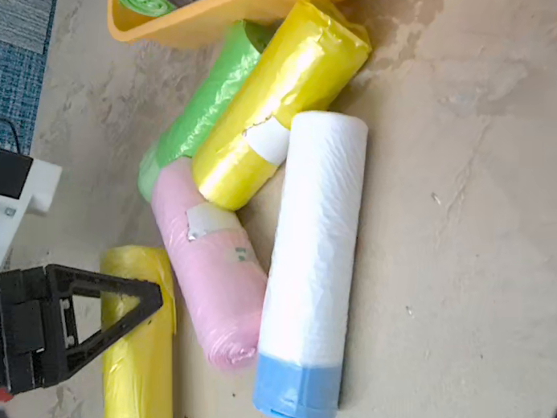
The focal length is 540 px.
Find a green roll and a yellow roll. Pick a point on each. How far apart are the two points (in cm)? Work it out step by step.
Green roll: at (247, 37), depth: about 36.1 cm
Yellow roll: at (316, 53), depth: about 30.0 cm
Offset across the image: about 4.5 cm
Depth offset = 36.1 - 30.0 = 6.1 cm
Distance = sqrt(offset across the image^2 + depth offset^2) = sqrt(4.5^2 + 6.1^2) = 7.6 cm
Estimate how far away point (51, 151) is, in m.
0.69
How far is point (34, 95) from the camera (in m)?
0.85
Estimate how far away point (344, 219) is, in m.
0.28
